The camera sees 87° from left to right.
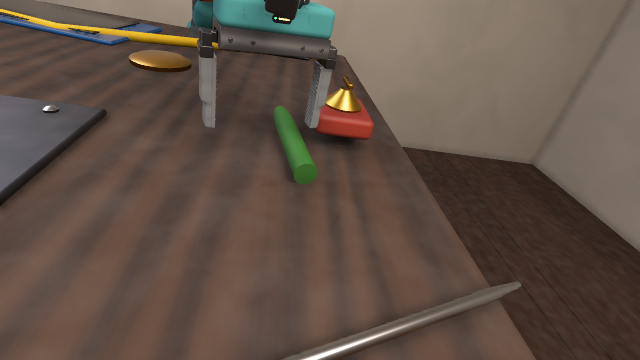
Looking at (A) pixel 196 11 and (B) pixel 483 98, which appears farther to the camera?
(B) pixel 483 98

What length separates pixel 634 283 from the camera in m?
1.539

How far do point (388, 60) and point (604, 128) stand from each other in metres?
1.372

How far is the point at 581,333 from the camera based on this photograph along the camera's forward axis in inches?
48.34

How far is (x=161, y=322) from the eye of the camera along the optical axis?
0.717ft

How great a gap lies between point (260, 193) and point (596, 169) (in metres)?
2.444

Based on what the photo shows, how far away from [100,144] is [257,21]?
229 mm

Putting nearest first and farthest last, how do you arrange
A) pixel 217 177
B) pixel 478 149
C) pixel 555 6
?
pixel 217 177, pixel 555 6, pixel 478 149

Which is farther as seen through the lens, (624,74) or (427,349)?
(624,74)

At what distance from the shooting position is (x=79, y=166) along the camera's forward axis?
339 mm

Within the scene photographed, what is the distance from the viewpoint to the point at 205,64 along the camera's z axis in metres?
0.322

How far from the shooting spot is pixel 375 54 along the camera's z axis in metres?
2.002

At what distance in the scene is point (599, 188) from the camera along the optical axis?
2025mm

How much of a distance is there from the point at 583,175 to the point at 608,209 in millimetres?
266

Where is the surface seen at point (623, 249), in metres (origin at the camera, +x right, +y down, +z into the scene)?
(1.596, 0.365, 1.767)

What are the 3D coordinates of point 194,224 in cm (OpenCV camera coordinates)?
(-11.2, 4.0, 30.0)

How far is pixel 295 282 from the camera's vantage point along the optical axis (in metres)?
0.266

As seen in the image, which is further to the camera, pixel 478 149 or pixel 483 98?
pixel 478 149

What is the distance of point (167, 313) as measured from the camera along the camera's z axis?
0.224 metres

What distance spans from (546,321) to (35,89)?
1596mm

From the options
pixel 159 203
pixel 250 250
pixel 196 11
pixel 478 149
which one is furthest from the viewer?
pixel 478 149

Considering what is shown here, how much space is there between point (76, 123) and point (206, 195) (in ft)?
0.631

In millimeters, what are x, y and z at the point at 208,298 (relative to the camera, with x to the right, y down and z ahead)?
(-80, 85, 240)
